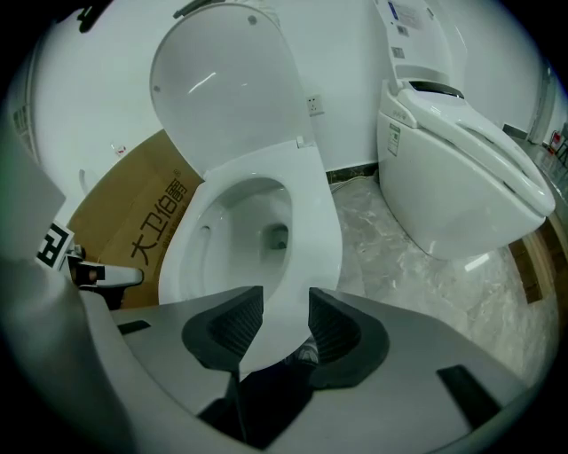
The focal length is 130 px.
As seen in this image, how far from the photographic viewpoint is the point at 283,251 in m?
0.42

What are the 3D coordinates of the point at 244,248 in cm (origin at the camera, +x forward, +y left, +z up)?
(38.4, 12.1, -7.7)

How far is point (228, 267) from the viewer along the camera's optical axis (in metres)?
0.33

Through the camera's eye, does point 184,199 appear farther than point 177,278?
Yes

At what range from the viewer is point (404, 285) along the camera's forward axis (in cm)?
36.8

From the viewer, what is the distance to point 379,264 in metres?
0.45

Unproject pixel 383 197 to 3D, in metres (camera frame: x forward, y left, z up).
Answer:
(0.594, -0.505, 0.131)

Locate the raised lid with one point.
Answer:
(227, 84)

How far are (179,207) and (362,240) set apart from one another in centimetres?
76.1

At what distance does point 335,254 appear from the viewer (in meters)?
0.14

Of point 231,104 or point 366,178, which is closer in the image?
point 231,104

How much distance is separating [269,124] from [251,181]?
5.41 inches

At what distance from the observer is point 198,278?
0.25 metres

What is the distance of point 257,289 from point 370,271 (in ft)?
1.68

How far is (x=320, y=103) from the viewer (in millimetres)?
434

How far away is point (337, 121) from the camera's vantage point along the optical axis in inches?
19.25

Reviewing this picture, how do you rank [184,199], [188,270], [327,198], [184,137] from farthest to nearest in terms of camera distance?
[184,199], [184,137], [188,270], [327,198]

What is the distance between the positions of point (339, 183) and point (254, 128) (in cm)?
62.1
